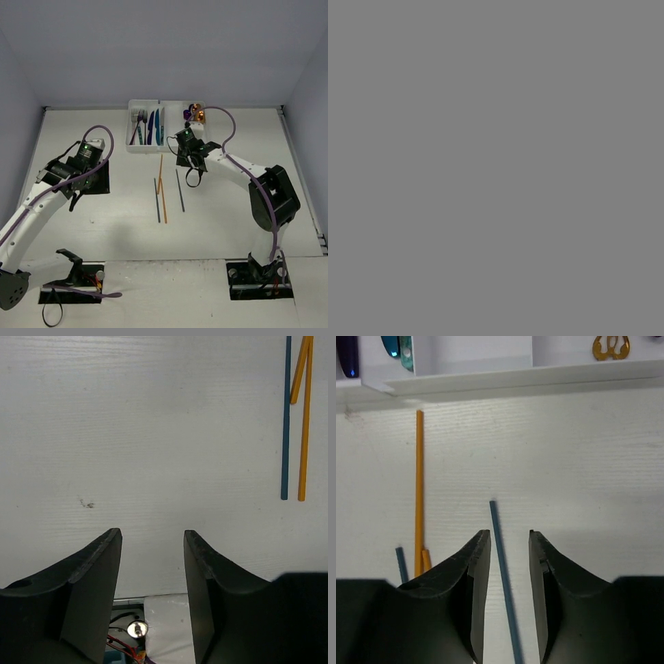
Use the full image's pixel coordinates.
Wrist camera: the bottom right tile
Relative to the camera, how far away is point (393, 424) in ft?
0.748

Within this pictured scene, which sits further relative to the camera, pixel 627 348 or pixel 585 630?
pixel 627 348

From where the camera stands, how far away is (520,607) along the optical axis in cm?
23.2

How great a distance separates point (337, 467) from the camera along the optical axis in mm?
243

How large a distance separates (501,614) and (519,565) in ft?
0.161

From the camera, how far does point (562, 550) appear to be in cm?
21.9

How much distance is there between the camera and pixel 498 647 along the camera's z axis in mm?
241

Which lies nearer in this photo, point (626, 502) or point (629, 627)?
point (629, 627)

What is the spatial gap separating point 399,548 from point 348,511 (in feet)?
0.191

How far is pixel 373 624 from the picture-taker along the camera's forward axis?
34 millimetres

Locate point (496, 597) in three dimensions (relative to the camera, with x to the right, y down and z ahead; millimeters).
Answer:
(-3, 85, 235)

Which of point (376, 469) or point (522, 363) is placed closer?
point (522, 363)

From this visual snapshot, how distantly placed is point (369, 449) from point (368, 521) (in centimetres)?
6.4

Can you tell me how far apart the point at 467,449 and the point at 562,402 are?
0.273 feet

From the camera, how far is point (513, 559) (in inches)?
8.93

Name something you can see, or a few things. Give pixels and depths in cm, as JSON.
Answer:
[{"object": "orange chopstick", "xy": [419, 486], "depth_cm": 23.0}]

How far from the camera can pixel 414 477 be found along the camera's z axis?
232 millimetres

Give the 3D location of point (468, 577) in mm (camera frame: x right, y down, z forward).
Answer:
(-10, 24, 84)
